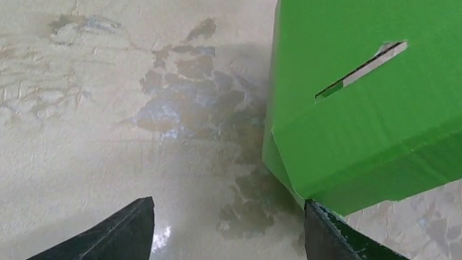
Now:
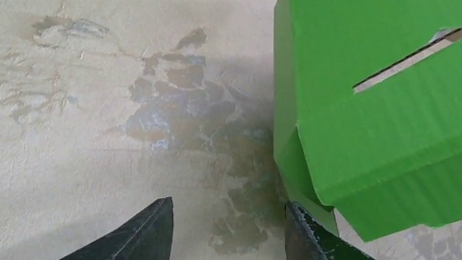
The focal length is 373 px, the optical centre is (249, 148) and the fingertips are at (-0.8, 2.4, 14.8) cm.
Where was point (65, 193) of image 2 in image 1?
[80, 182]
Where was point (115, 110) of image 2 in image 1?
[127, 102]
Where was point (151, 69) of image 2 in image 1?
[162, 61]
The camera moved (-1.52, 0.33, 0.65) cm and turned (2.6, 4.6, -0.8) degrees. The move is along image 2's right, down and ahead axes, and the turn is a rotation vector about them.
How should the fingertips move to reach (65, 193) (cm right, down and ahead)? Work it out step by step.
Match in image 1: (80, 182)
Lens distortion: small
Corrected for the turn = (80, 182) rotated by (-2.6, -4.6, 0.8) degrees = (41, 198)
Shift in x = 41 - 65 = -24 px
Pixels from centre = 41 - 249 = -208 px
Depth = (focal length · move right - pixels from centre · move ahead) / shift = (373 · (-1.52) - (-208) · 0.65) / (-24) = (-566.96 - (-135.2)) / (-24) = -431.76 / (-24) = 18.0 cm
Right of the camera = (x - centre x) · depth / focal length = (65 - 249) · 18.0 / 373 = -8.9 cm
Down from the camera = (y - centre y) · depth / focal length = (193 - 148) · 18.0 / 373 = 2.2 cm
Offset = (right, down, depth) - fingertips = (-8.9, 2.2, 18.0) - (-0.8, 2.4, 14.8) = (-8.1, -0.2, 3.2) cm
Would closing now pinch that exact spot? no
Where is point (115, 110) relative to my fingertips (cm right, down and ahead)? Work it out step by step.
Match in image 1: (127, 102)
Lens distortion: small
Corrected for the turn = (127, 102) rotated by (-2.6, -4.6, 0.8) degrees = (94, 116)
Shift in x = 94 - 115 = -21 px
Pixels from centre = 94 - 249 = -155 px
Depth = (focal length · move right - pixels from centre · move ahead) / shift = (373 · (-1.52) - (-155) · 0.65) / (-21) = (-566.96 - (-100.75)) / (-21) = -466.21 / (-21) = 22.2 cm
Right of the camera = (x - centre x) · depth / focal length = (115 - 249) · 22.2 / 373 = -8.0 cm
Down from the camera = (y - centre y) · depth / focal length = (110 - 148) · 22.2 / 373 = -2.3 cm
Offset = (right, down, depth) - fingertips = (-8.0, -2.3, 22.2) - (-0.8, 2.4, 14.8) = (-7.2, -4.7, 7.4) cm
Would closing now pinch that exact spot? no
